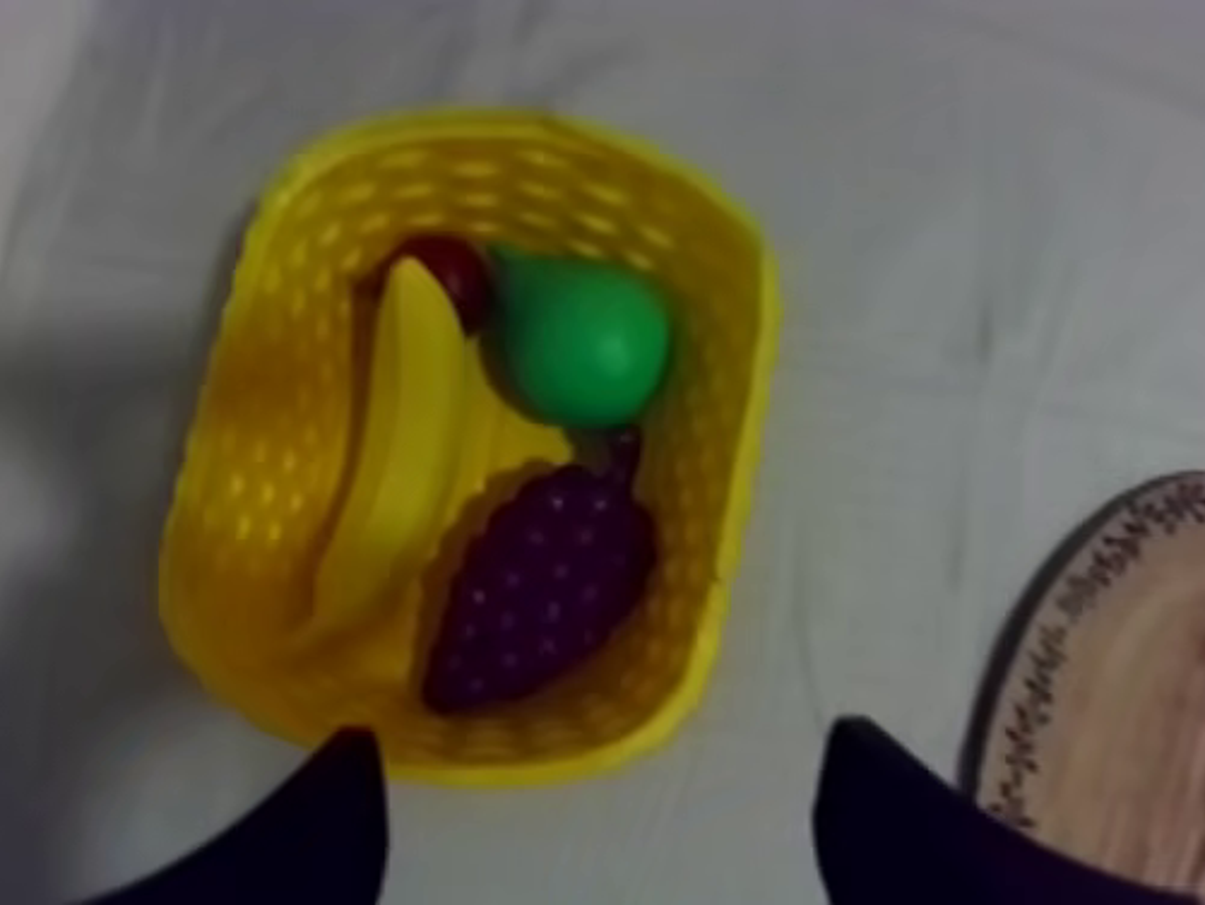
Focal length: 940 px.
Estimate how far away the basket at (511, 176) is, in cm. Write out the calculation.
Physical span ≈ 18.7 cm
Edges: (207, 378), (744, 512)
Span in the image = √((744 − 207)² + (512 − 378)²) = 553 px
Depth = focal length × physical span ÷ span in the image = 940 × 18.7 ÷ 553 = 31.8 cm
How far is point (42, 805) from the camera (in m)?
0.371
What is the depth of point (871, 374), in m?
0.417
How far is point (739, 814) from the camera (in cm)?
39.0
